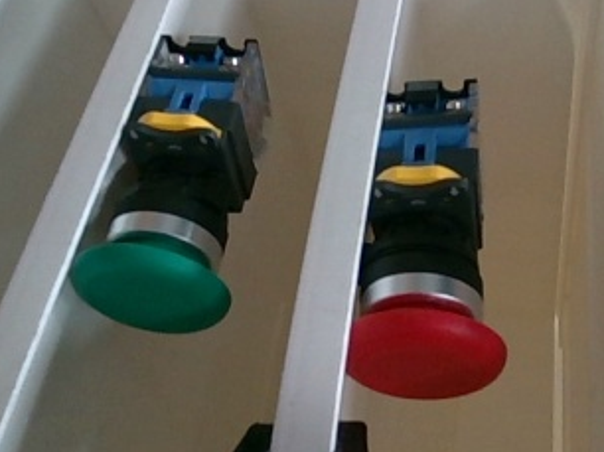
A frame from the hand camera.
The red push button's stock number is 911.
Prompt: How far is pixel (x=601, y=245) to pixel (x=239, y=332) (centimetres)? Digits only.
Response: 12.4

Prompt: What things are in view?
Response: A green push button, a red push button, pale metal strips, a beige surface and small dark parts at the bottom edge.

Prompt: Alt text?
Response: Two mushroom-head push buttons, one green and one red, lie beside pale metal strips.

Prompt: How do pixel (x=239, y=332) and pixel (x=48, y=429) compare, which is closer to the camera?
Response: pixel (x=48, y=429)

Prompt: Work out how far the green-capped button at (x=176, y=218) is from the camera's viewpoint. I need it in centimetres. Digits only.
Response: 18.3

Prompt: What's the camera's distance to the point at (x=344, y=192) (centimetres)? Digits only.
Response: 17.7

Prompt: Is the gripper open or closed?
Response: It's not clear, because only small dark parts show at the bottom edge and they can't be made out well enough to tell.

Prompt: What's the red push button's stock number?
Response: The red push button's stock number is 911.

